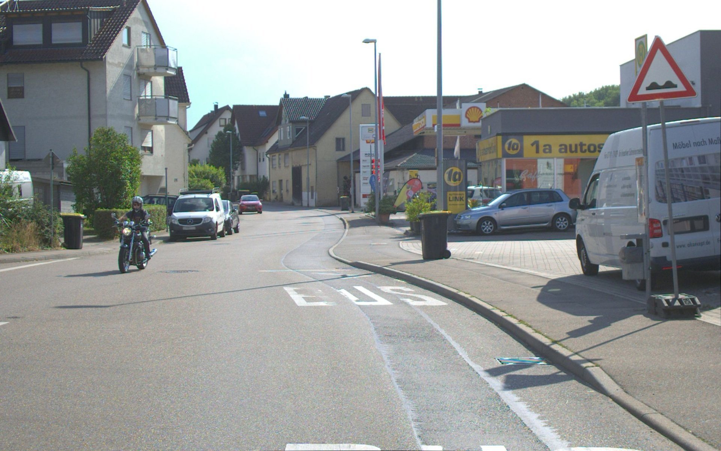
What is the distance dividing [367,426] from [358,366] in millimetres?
3098

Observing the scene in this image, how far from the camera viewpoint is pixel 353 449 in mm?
7998

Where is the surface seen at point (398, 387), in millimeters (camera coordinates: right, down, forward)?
(329, 1354, 10521)

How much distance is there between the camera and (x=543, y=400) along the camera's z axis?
1006 centimetres

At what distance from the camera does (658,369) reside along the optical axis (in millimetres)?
10984

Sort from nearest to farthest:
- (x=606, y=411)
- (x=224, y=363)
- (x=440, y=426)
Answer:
(x=440, y=426), (x=606, y=411), (x=224, y=363)

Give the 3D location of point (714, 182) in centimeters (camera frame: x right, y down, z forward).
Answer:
(510, -54, 1839)

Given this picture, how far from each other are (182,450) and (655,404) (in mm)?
3708

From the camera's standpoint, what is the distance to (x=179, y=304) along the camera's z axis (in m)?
18.6

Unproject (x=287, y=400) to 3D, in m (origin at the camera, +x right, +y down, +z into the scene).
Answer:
(-0.54, 1.37, 9.87)

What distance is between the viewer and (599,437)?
8.60 meters

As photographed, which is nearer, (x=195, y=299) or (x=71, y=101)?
(x=195, y=299)

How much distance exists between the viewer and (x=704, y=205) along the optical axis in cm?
1834

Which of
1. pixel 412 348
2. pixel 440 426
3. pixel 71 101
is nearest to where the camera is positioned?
pixel 440 426

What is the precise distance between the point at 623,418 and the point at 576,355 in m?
2.76

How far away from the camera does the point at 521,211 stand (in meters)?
43.7

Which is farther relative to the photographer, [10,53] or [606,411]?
[10,53]

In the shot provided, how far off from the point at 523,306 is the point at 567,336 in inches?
142

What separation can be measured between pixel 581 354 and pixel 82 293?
10.9 meters

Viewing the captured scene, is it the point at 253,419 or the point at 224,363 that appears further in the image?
the point at 224,363

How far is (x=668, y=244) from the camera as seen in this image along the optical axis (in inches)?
723

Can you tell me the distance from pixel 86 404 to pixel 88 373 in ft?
5.61

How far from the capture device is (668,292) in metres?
18.7
